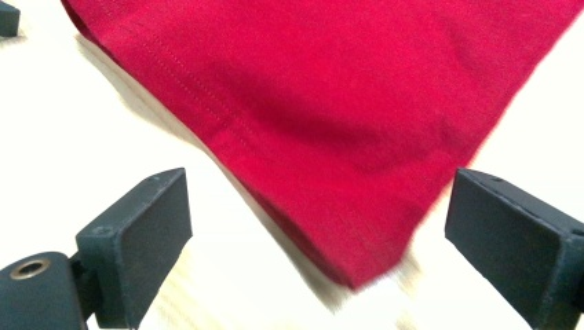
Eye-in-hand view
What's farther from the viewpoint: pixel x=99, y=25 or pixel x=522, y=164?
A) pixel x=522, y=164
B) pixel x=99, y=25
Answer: B
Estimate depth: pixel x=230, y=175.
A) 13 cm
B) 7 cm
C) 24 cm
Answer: A
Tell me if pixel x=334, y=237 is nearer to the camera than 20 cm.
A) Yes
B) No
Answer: A
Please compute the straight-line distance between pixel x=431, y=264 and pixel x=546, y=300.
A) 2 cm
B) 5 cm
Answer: B
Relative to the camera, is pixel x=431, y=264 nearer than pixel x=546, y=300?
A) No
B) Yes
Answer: A
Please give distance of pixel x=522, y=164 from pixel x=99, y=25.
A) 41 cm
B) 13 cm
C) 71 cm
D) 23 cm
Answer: D
